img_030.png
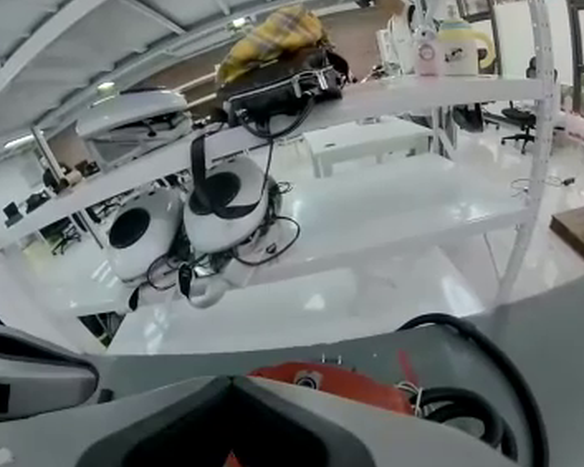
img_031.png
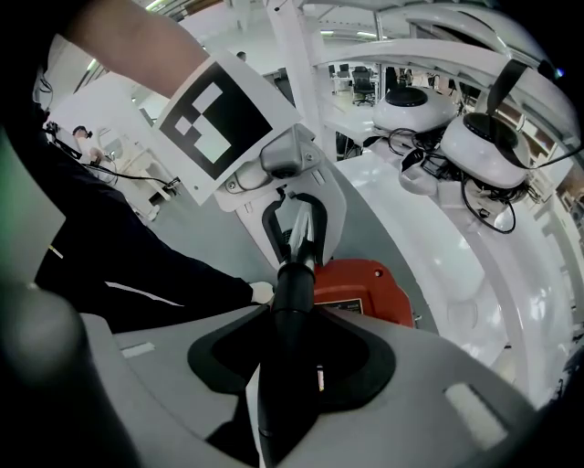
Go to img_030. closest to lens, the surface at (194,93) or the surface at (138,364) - the surface at (138,364)
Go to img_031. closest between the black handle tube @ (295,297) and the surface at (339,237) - the black handle tube @ (295,297)
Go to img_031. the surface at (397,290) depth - 14.5 cm
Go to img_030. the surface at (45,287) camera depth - 81.1 cm
